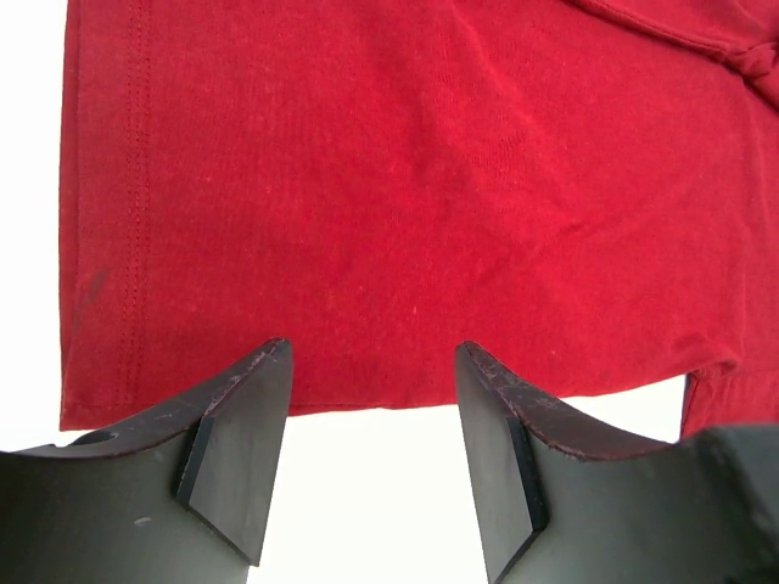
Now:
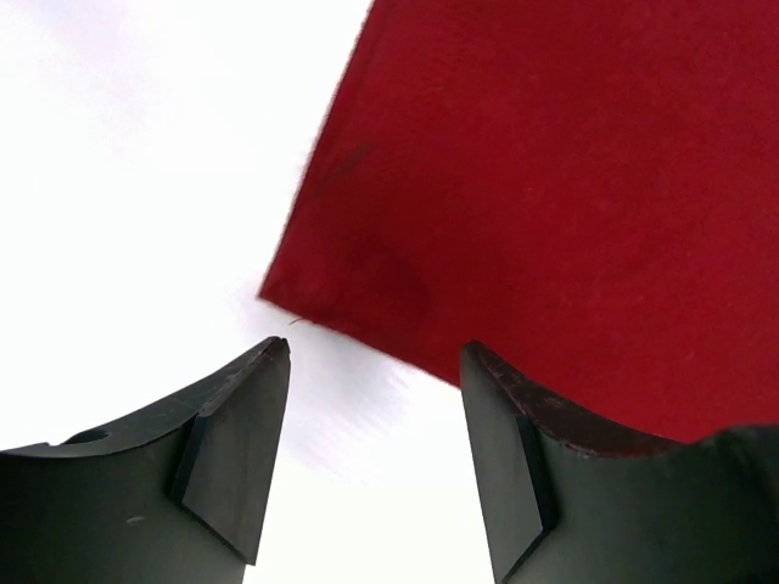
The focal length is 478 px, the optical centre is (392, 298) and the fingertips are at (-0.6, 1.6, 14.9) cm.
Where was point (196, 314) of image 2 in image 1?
out of view
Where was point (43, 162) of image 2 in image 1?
out of view
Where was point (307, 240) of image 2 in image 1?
[86, 362]
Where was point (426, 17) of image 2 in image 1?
[109, 168]
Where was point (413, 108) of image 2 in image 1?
[129, 230]
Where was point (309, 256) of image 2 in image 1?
[94, 372]
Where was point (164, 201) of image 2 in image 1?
out of view
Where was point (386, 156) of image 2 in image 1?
[124, 271]
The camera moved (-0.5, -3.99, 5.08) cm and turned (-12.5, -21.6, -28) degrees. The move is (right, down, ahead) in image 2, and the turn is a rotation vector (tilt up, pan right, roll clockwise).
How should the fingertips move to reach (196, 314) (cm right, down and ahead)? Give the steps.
Same point in image 1: out of view, so can't triangulate
Depth ≈ 17.4 cm
Right of the camera = (x − centre x) × depth ÷ focal length = (196 − 392) × 17.4 ÷ 478 = -7.1 cm
Down from the camera = (y − centre y) × depth ÷ focal length = (314 − 298) × 17.4 ÷ 478 = 0.6 cm
Offset = (right, down, depth) − fingertips = (-7.1, 0.6, 17.4) − (-0.6, 1.6, 14.9) = (-6.5, -1.0, 2.5) cm
Between the fingers? no
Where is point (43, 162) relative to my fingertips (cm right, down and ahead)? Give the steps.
Same point in image 1: out of view, so can't triangulate
Depth ≈ 15.9 cm
Right of the camera ≈ -11.8 cm
Down from the camera ≈ -4.6 cm
Offset = (right, down, depth) − fingertips = (-11.8, -4.6, 15.9) − (-0.6, 1.6, 14.9) = (-11.2, -6.2, 1.0) cm
Between the fingers? no
